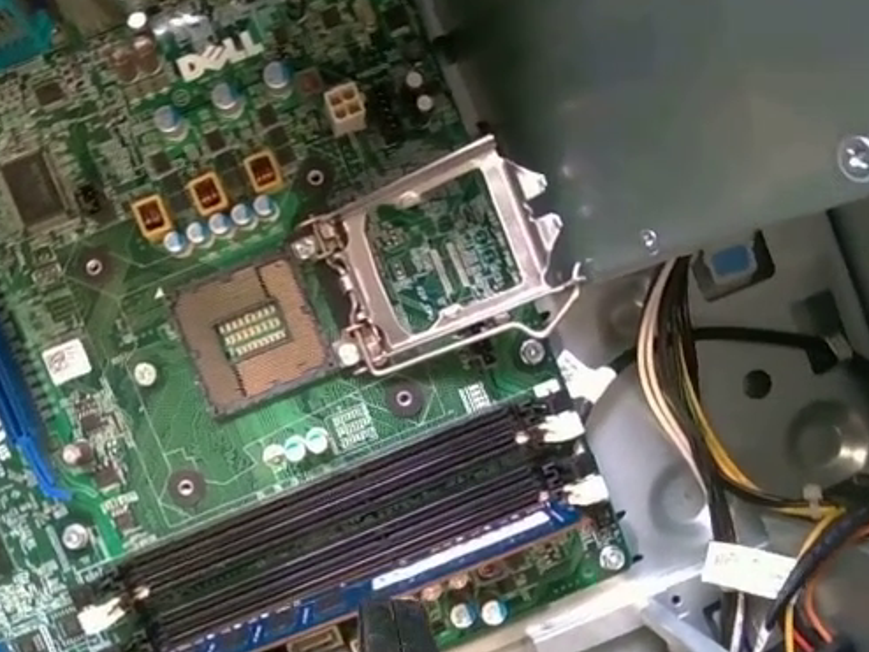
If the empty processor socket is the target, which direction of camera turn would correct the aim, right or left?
Left.
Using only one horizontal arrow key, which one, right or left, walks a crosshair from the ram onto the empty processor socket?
Left.
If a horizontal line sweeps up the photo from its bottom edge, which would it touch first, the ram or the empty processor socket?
The ram.
